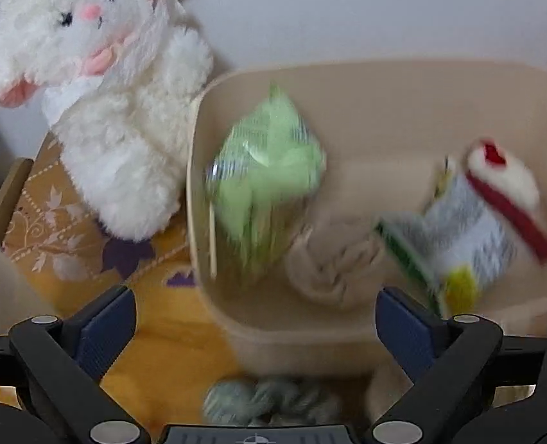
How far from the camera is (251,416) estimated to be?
0.28 m

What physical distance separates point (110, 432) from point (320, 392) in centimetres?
24.0

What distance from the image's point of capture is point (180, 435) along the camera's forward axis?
0.06 metres

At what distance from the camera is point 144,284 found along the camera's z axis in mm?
342

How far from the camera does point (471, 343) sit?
3.53 inches

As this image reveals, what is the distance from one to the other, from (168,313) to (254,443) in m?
0.28

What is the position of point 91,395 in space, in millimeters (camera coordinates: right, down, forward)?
(-30, 29, 72)

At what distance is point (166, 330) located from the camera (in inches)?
12.89

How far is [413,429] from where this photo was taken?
0.07 meters

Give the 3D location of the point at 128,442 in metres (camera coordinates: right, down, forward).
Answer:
(-0.021, 0.032, 0.062)

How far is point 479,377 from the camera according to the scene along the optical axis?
8.0 centimetres

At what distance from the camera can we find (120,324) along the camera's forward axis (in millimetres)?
121

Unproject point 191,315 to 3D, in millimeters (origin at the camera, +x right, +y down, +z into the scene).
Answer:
(-58, 67, 333)

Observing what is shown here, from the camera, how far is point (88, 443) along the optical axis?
60 mm
